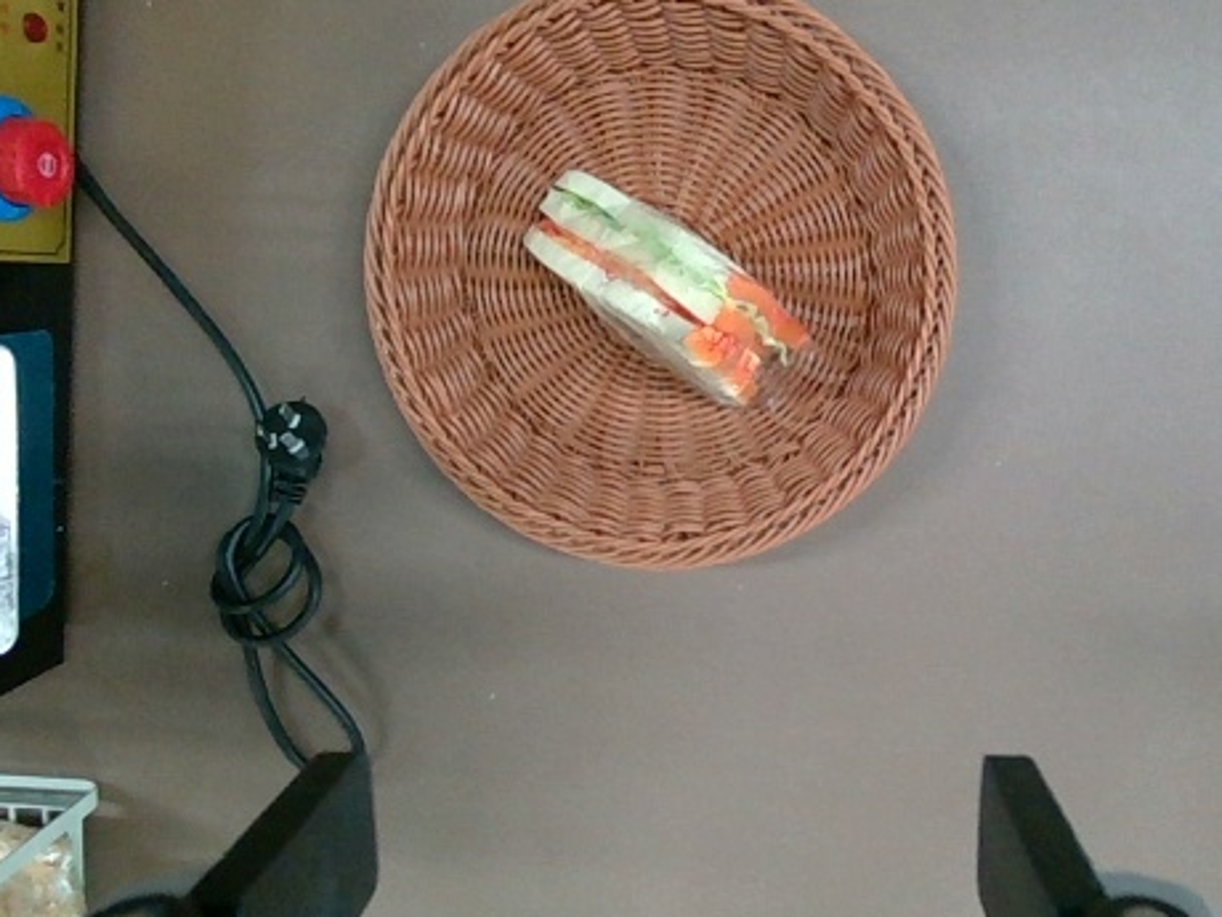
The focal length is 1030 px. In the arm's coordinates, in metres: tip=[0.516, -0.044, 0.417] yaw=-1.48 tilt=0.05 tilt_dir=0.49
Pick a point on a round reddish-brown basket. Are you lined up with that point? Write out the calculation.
Round reddish-brown basket: at (697, 91)
Going straight down, the gripper lands at: (749, 445)
Error right in the image ≈ -0.024 m
Error up in the image ≈ 0.186 m
Image right, in the arm's axes = (cos(yaw), sin(yaw)) = (cos(-1.48), sin(-1.48)) = (0.091, -0.996)
Image up, in the arm's axes = (-sin(yaw), cos(yaw)) = (0.996, 0.091)
Move = error right * image right + error up * image up = -0.024 * (0.091, -0.996) + 0.186 * (0.996, 0.091) = (0.183, 0.041) m
Goal = tip + move = (0.516, -0.044) + (0.183, 0.041) = (0.699, -0.003) m
Length of the move = sqrt(0.183^2 + 0.041^2) = 0.188 m
Lined up (within 0.02 m)? 0.188 >= 0.02, so no
